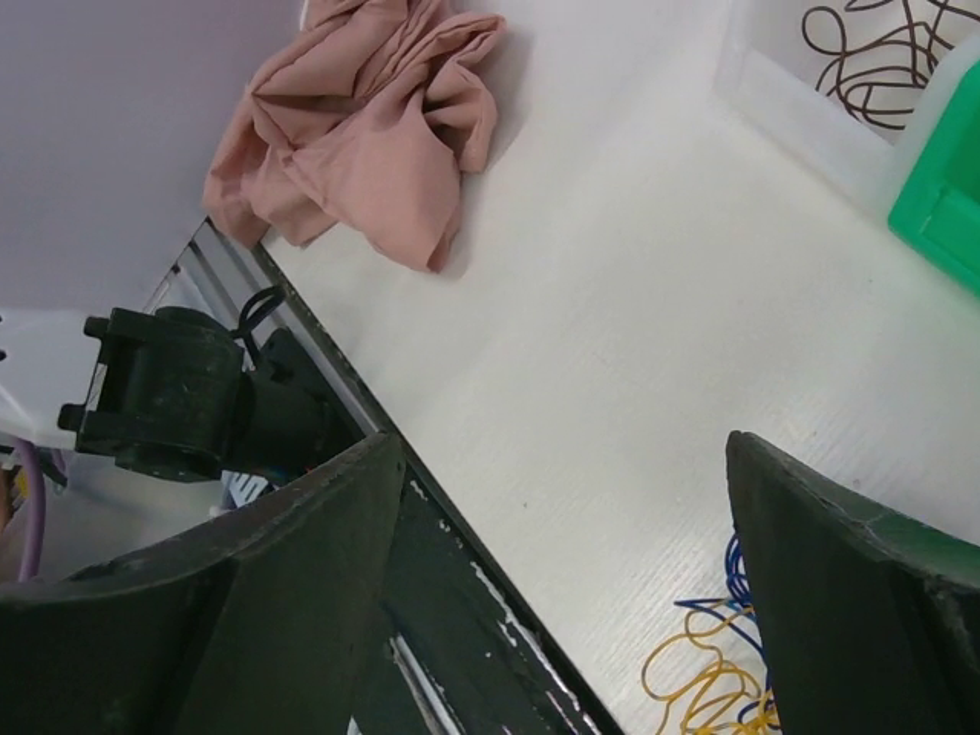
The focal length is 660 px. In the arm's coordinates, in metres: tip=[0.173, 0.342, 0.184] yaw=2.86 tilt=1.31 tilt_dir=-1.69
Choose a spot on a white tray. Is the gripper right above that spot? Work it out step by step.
White tray: at (792, 91)
Going straight down, the gripper lands at: (765, 533)
Gap right in the image ≈ 0.046 m
Gap up in the image ≈ 0.188 m
Image right, in the arm's axes = (cos(yaw), sin(yaw)) = (cos(2.86), sin(2.86)) = (-0.961, 0.278)
Image up, in the arm's axes = (-sin(yaw), cos(yaw)) = (-0.278, -0.961)
Move = gap right * image right + gap up * image up = 0.046 * (-0.961, 0.278) + 0.188 * (-0.278, -0.961) = (-0.096, -0.168) m
New position = tip + move = (0.173, 0.342) + (-0.096, -0.168) = (0.077, 0.174) m
Distance to move = sqrt((-0.096)^2 + (-0.168)^2) = 0.193 m
Lined up (within 0.02 m)? 0.193 >= 0.02, so no
